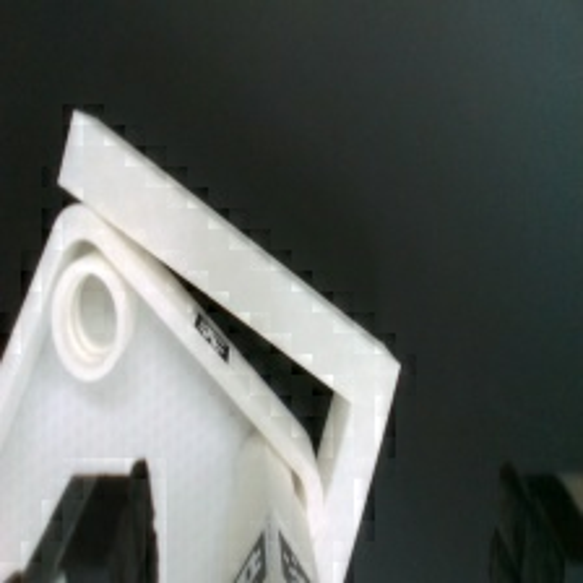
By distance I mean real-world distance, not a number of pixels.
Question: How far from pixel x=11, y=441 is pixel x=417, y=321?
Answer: 8.7 inches

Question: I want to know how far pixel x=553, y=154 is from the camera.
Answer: 9.7 inches

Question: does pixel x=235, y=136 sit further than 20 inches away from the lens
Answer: no

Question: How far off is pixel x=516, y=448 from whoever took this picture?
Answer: 10.2 inches

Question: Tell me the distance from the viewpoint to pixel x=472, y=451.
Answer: 10.1 inches

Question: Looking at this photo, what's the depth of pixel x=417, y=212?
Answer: 9.4 inches

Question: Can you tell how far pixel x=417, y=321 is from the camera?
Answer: 9.6 inches

